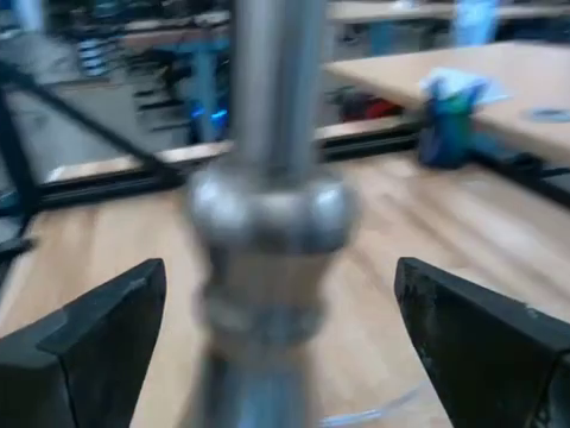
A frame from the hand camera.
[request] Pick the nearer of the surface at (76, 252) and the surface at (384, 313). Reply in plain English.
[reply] Between the surface at (76, 252) and the surface at (384, 313), the one closer to the camera is the surface at (384, 313).
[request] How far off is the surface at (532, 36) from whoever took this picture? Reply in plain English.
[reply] From the viewpoint of this photo, the surface at (532, 36) is 103.0 inches away.
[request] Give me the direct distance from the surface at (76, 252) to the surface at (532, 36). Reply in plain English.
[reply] A string stretched from the surface at (76, 252) to the surface at (532, 36) would measure 120.6 inches.
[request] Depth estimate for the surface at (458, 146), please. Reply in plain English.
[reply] The camera is separated from the surface at (458, 146) by 26.0 inches.
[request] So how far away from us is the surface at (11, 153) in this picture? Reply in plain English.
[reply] The distance from the camera to the surface at (11, 153) is 20.5 inches.
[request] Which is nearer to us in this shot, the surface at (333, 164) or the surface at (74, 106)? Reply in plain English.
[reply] Of the surface at (333, 164) and the surface at (74, 106), the shallower in depth is the surface at (74, 106).
